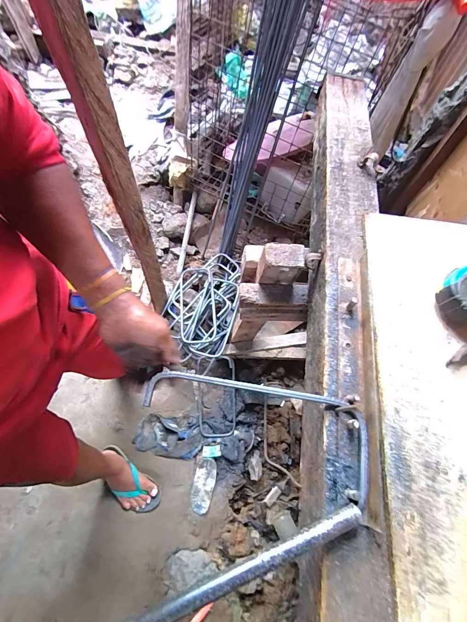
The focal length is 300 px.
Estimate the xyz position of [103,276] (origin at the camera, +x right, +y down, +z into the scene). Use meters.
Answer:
(-0.167, -0.045, 0.390)

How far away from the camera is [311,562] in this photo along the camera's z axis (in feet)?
1.299

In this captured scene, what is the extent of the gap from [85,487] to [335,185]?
1206mm

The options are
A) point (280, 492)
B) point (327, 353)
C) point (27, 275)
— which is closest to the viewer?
point (27, 275)

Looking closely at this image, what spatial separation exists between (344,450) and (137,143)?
5.337 feet

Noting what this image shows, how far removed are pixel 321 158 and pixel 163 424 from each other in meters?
1.010

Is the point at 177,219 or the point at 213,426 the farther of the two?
the point at 177,219

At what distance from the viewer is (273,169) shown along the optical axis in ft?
3.895

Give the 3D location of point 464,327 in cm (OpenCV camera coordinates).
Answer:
(34.9, 2.5, 45.8)

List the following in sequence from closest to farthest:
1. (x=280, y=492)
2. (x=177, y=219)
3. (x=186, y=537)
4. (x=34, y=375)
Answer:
1. (x=34, y=375)
2. (x=186, y=537)
3. (x=280, y=492)
4. (x=177, y=219)

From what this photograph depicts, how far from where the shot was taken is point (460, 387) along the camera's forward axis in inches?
17.12

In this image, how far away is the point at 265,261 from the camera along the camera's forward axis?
551mm

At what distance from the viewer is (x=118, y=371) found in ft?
2.288

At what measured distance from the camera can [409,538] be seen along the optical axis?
0.362 metres

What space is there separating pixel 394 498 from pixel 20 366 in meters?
0.470

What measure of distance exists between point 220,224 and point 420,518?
1259 mm

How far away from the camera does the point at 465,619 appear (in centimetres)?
33.6

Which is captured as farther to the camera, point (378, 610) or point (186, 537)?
point (186, 537)

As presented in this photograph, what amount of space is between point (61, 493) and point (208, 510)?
0.504 m

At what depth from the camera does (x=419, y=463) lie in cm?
39.2

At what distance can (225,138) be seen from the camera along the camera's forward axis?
1.471 m

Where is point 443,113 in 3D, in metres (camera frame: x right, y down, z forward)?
(0.720, -0.677, 1.038)

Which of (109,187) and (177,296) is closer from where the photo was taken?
(109,187)
